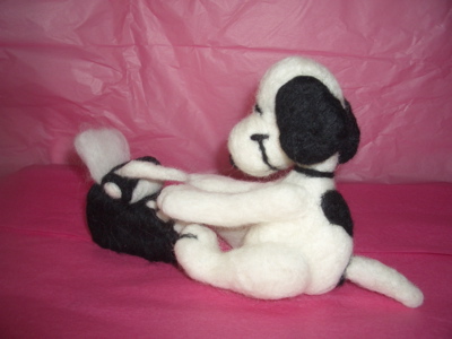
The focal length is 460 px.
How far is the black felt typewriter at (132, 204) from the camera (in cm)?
39.9
